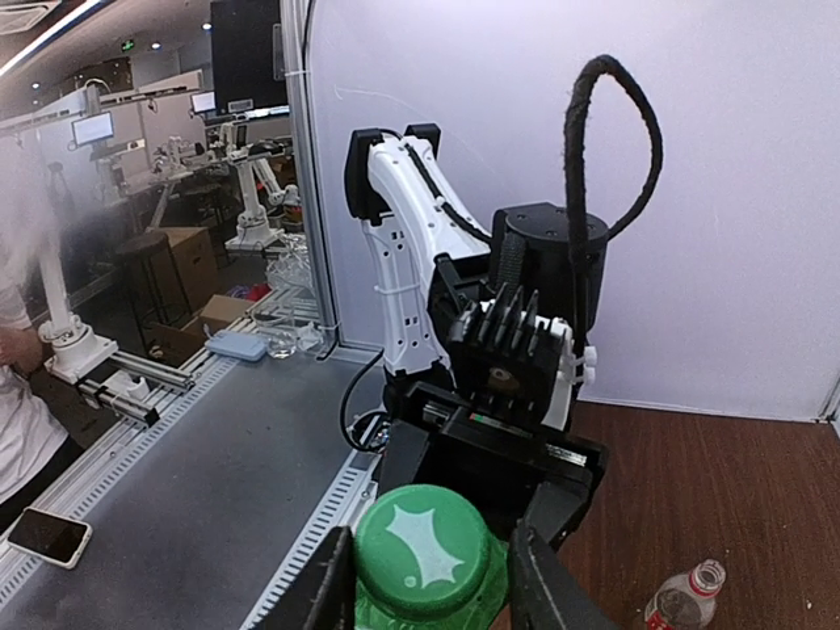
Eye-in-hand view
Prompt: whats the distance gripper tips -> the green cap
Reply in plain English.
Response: 0.9 cm, roughly.

